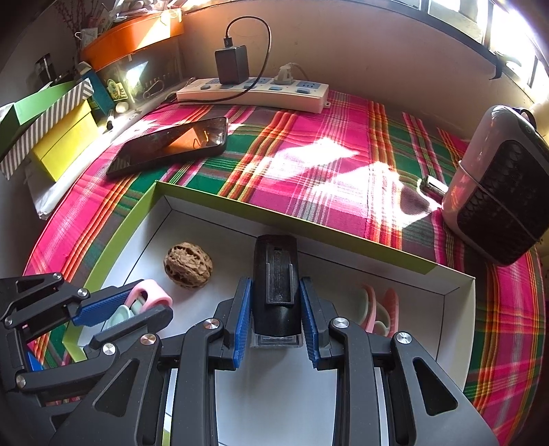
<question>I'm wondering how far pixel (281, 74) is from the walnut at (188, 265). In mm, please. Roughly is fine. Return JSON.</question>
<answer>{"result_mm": 299}</answer>
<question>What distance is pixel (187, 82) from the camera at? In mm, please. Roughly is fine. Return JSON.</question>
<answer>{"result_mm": 405}</answer>
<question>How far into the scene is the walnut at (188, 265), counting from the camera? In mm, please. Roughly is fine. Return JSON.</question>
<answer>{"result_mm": 113}</answer>
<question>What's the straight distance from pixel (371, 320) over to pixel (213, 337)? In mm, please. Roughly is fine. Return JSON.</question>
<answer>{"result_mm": 83}</answer>
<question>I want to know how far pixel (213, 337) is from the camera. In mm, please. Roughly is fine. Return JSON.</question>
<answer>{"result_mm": 72}</answer>
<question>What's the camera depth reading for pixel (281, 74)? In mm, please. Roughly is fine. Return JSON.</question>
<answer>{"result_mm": 257}</answer>
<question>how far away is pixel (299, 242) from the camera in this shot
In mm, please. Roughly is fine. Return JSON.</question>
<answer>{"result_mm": 132}</answer>
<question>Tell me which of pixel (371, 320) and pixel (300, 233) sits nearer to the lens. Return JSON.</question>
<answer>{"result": "pixel (371, 320)"}</answer>
